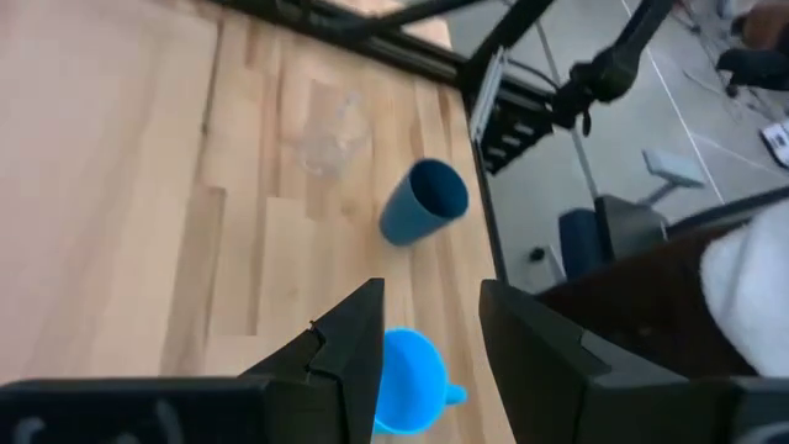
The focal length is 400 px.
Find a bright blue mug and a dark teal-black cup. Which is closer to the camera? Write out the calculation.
Bright blue mug: pixel (417, 392), depth ~ 37.8 cm
Dark teal-black cup: pixel (403, 222), depth ~ 46.2 cm
Depths: 37.8 < 46.2
Closer: bright blue mug
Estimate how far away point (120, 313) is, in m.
0.334
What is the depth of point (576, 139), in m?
2.477
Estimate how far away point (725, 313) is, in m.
0.628
